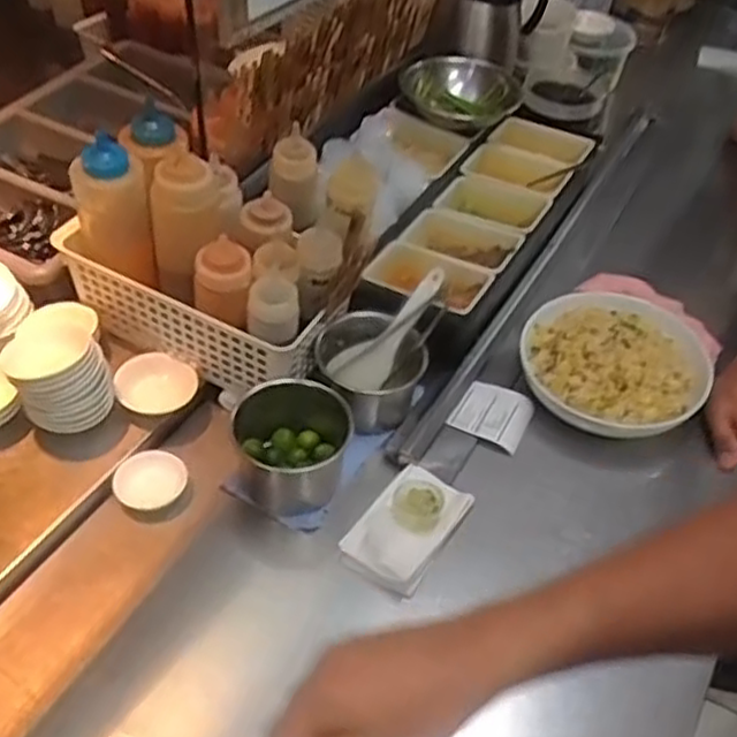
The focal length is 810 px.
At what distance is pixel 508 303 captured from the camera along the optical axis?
104.5cm

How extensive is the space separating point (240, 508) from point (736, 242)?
2.924 ft

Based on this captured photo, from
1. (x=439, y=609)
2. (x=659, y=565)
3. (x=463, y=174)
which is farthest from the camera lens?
(x=463, y=174)

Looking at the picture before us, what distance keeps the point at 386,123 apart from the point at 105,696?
0.791m

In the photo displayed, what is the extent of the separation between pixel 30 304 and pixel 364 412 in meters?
0.397

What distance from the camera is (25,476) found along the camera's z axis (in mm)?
805

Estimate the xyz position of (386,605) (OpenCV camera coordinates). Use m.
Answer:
(0.017, 0.228, 0.762)

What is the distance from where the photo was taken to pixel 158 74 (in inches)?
50.91

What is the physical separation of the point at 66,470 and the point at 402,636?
1.642 ft

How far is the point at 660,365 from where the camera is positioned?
0.906m

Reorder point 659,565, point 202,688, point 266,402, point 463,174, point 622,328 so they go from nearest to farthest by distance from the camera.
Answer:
point 659,565, point 202,688, point 266,402, point 622,328, point 463,174

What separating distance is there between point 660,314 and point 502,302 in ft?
0.626

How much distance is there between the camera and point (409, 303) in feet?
2.984

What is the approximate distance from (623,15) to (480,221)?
0.672m

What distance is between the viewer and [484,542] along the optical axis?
802mm

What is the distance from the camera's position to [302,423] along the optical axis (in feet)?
2.815

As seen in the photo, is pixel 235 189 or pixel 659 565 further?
pixel 235 189

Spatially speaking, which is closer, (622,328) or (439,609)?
(439,609)

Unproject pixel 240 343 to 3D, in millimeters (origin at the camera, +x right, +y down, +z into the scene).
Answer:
(-132, -24, 836)

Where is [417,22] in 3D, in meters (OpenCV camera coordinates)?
(0.069, -0.482, 1.173)

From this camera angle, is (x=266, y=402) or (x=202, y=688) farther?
(x=266, y=402)

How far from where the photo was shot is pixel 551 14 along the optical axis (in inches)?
51.07

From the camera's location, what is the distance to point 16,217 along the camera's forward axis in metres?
0.967
